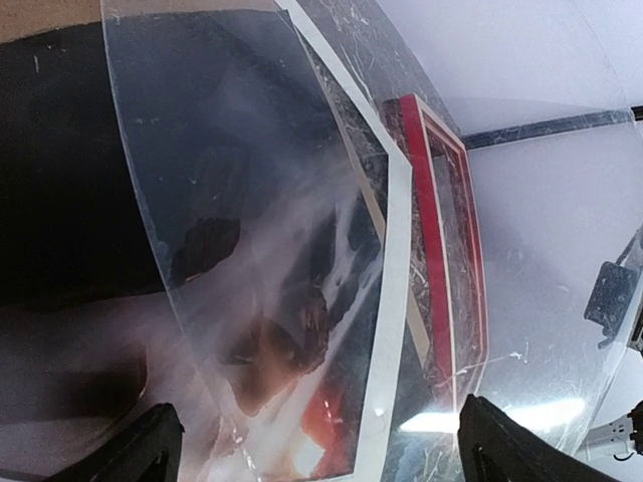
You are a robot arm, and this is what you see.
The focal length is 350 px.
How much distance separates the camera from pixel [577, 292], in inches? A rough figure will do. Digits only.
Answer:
26
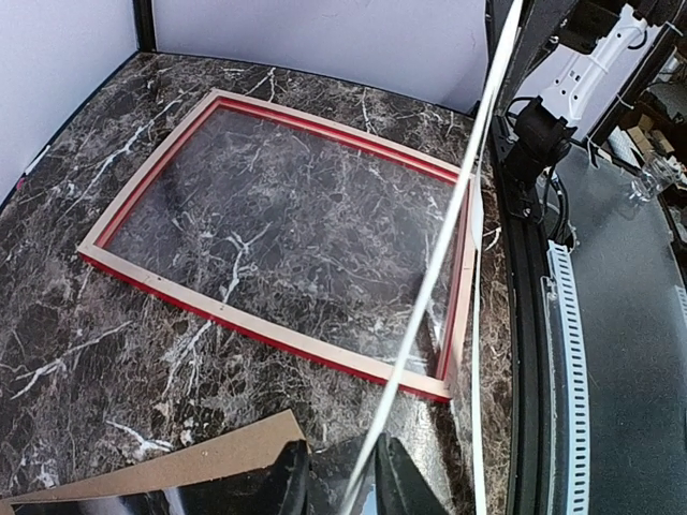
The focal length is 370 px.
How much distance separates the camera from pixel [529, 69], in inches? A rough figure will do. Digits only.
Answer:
6
